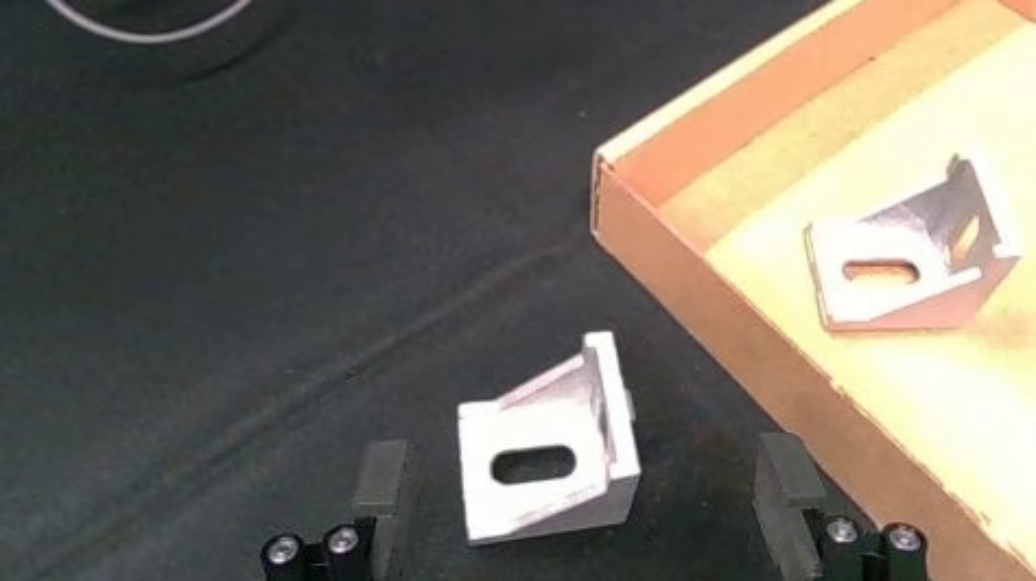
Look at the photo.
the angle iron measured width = 37mm
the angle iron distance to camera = 221mm
